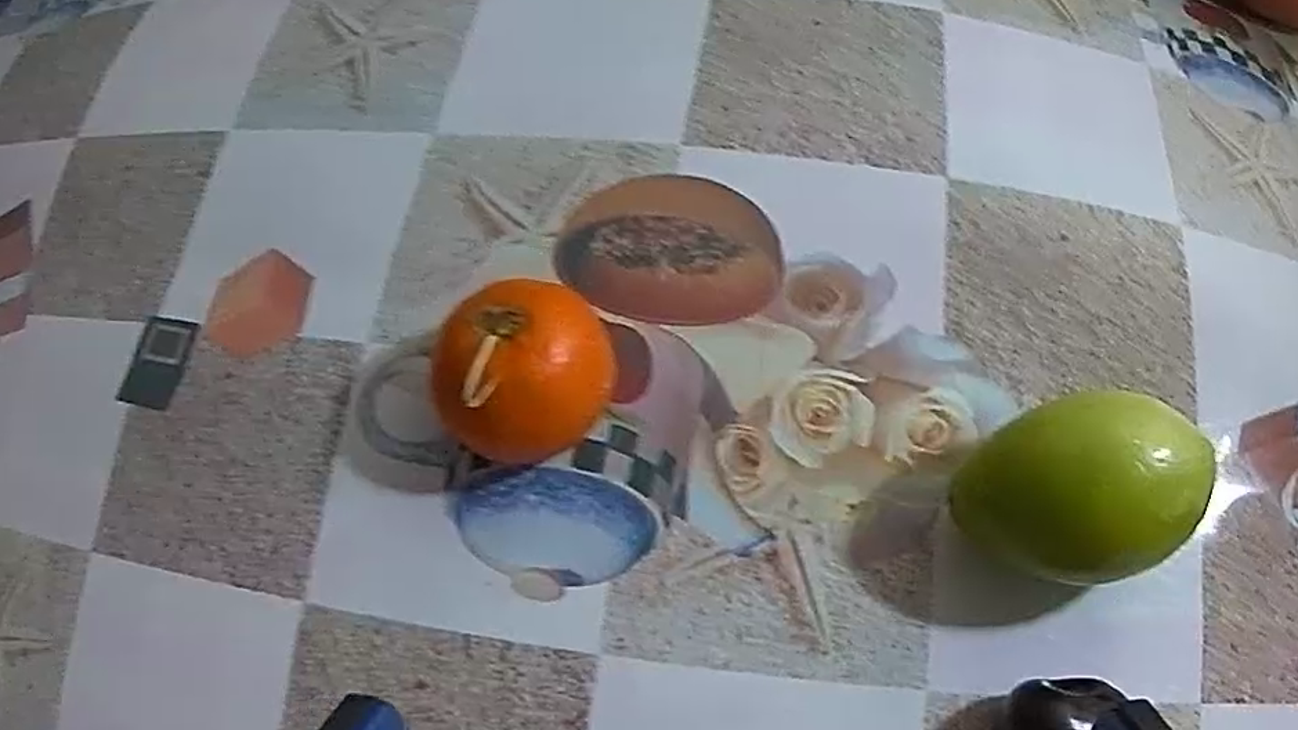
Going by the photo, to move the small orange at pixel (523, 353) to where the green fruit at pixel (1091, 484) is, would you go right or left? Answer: right
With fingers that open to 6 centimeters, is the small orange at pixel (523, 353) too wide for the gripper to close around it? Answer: no
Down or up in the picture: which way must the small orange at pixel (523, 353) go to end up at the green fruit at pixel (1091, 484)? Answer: down
